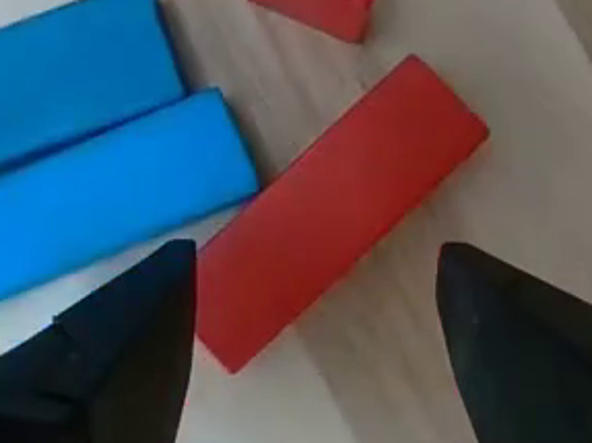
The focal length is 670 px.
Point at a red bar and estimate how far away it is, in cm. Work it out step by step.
Position in the image: (341, 209)
Edge pixels: (284, 171), (364, 254)
Size in pixels = √((364 - 284)² + (254 - 171)²) = 115 px
Real size ≈ 2.4 cm
Distance = focal length × real size / size in pixels = 670 × 2.4 / 115 = 14.0 cm
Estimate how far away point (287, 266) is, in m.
0.140
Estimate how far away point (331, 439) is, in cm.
15.1
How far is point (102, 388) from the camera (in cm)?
6.1
